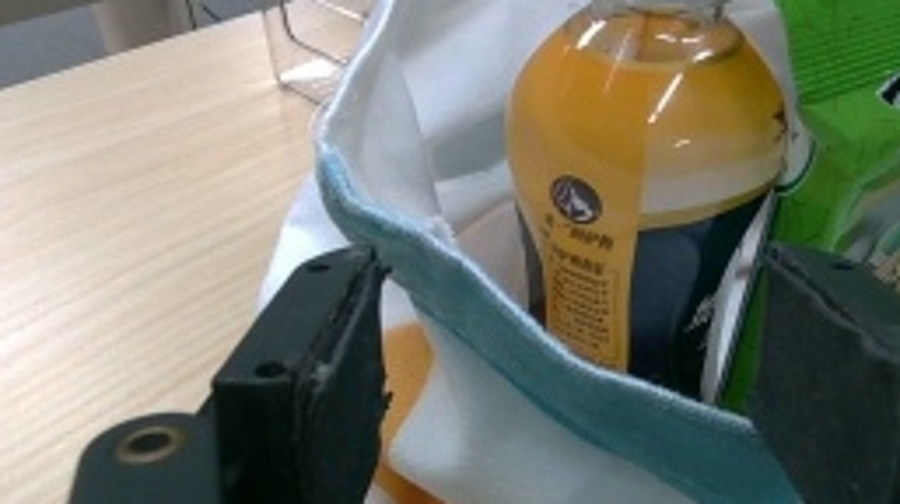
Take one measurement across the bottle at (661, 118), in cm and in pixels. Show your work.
Real size ≈ 5.7 cm
Opposite edges: (525, 66), (783, 166)
Apparent size = sqrt((783 - 525)^2 + (166 - 66)^2) = 277 px
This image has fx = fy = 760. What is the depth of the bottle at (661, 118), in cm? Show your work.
Depth = focal length * real size / apparent size = 760 * 5.7 / 277 = 15.6 cm
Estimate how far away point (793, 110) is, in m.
0.153
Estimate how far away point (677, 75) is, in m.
0.146
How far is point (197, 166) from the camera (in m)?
0.379
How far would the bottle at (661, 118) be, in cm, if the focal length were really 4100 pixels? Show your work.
Depth = focal length * real size / apparent size = 4100 * 5.7 / 277 = 84.4 cm
